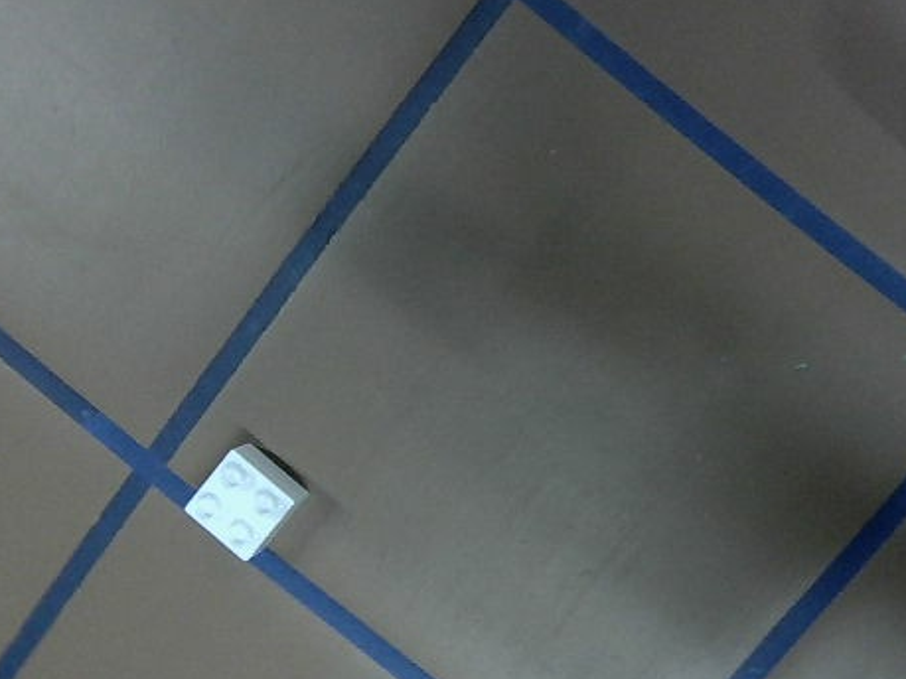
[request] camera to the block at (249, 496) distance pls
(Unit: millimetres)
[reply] 352
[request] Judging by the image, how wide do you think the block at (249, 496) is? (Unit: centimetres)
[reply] 3.2
